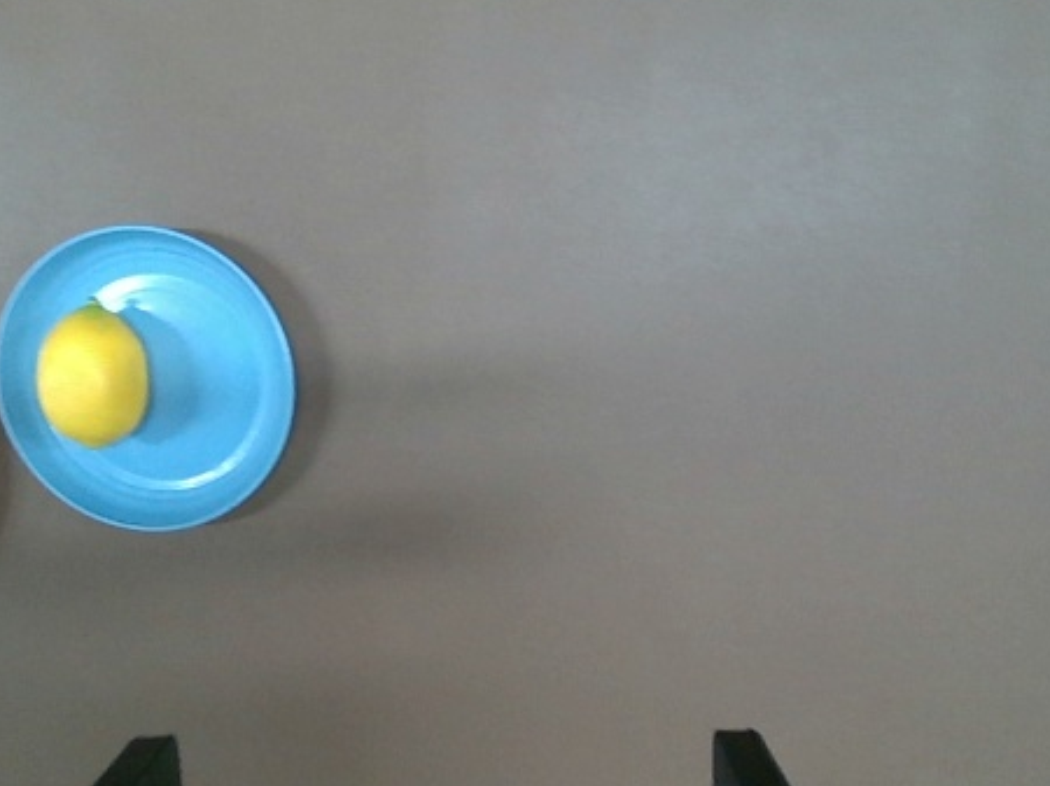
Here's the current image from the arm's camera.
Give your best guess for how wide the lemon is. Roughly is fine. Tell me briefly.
A grasp on the lemon requires a jaw opening of about 7 cm.
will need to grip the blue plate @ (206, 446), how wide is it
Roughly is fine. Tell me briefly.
The blue plate @ (206, 446) is roughly 20 cm across.
